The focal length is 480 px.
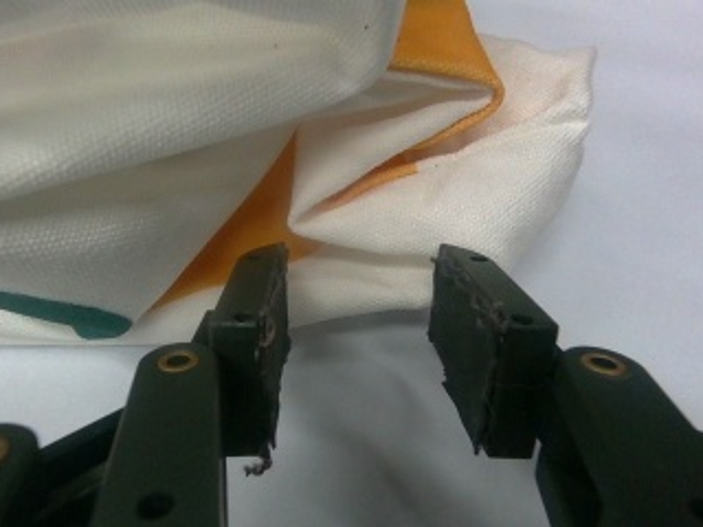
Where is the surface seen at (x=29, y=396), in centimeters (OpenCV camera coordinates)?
(-8.6, 3.5, 12.0)

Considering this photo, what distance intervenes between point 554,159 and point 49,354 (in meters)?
0.14

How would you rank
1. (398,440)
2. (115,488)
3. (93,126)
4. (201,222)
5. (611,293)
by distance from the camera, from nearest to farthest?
(115,488)
(93,126)
(201,222)
(398,440)
(611,293)

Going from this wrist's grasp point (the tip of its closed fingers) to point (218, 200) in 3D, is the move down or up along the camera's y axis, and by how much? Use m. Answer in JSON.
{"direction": "up", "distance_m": 0.019}

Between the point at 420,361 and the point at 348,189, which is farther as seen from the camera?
the point at 420,361

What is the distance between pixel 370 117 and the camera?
10.6 cm

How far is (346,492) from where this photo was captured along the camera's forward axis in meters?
0.11

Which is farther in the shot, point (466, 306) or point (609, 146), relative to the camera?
point (609, 146)

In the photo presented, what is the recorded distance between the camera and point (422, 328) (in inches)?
5.27

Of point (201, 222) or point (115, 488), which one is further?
point (201, 222)

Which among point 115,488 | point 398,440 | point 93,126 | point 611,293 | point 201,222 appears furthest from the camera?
point 611,293

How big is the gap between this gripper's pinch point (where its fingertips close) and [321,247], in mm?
14

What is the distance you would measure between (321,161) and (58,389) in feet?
0.30

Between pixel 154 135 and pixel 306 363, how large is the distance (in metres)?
0.08

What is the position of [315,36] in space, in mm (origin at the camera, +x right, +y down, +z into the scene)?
(-6, -37, 77)

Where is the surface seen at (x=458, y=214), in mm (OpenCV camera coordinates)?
(23, -11, 106)

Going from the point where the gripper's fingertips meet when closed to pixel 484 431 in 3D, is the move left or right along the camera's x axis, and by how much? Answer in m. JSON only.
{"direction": "right", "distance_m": 0.021}

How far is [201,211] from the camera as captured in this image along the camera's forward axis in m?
0.09

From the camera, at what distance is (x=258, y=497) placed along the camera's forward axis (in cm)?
10.8

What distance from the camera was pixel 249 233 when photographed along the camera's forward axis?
11.7 cm

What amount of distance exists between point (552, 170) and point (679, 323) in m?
0.06

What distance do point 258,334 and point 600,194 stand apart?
13.4 cm

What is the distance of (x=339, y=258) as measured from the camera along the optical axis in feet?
0.39

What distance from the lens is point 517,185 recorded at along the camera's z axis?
0.352 feet

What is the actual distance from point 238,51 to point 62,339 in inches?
3.63

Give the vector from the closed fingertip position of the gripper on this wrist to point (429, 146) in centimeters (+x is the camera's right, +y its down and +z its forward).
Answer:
(1.8, -3.4, 0.0)

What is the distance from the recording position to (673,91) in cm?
19.2
